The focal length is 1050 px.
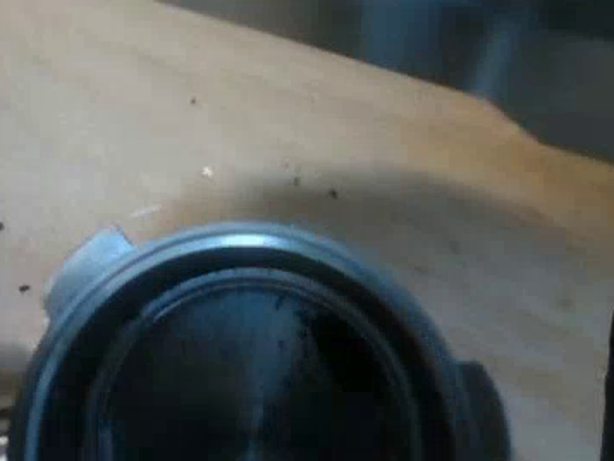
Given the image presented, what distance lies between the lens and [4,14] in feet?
0.581

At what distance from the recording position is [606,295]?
16.7 cm

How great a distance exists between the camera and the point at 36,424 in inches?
5.33

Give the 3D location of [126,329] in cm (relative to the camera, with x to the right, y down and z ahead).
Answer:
(-2.5, 1.4, 14.7)

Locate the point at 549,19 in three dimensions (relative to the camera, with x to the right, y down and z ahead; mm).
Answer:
(27, -24, 120)

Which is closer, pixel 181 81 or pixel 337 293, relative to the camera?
pixel 337 293

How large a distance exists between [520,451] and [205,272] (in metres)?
0.059

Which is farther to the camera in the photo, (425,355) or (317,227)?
(317,227)

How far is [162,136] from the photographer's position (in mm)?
174

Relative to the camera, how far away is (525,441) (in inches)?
6.59

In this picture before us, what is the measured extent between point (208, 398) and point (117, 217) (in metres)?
0.040

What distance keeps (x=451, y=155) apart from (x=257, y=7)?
0.131ft

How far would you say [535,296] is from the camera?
168 mm

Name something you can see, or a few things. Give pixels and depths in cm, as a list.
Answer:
- holder (245, 422): 14.9 cm

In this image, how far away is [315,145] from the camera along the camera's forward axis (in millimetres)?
172

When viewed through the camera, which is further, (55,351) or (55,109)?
(55,109)

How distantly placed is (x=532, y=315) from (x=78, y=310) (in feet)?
0.234

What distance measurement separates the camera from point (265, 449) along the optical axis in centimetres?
14.9
